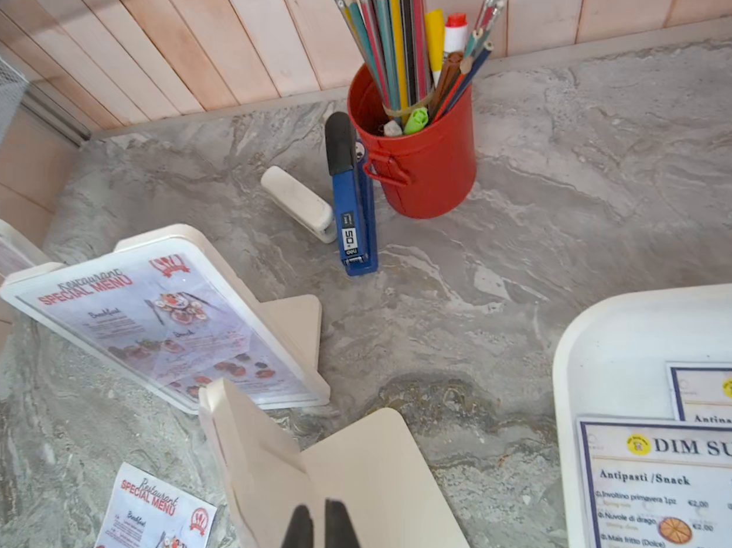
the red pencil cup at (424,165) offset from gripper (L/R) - Right 81 millimeters
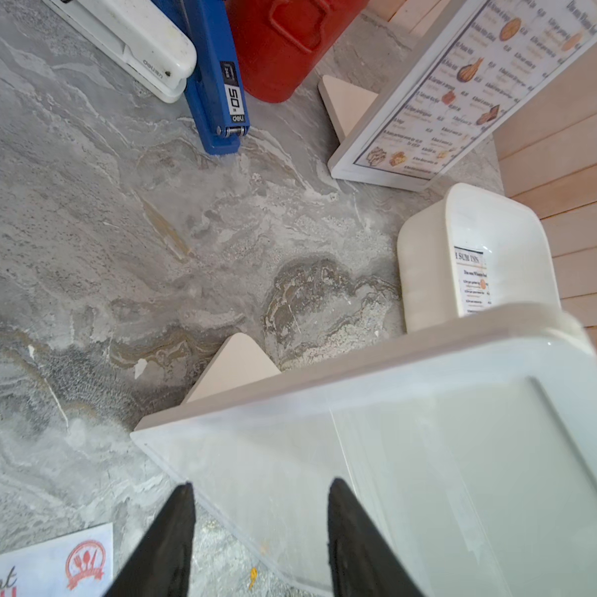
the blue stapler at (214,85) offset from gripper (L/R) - Left 33 millimeters
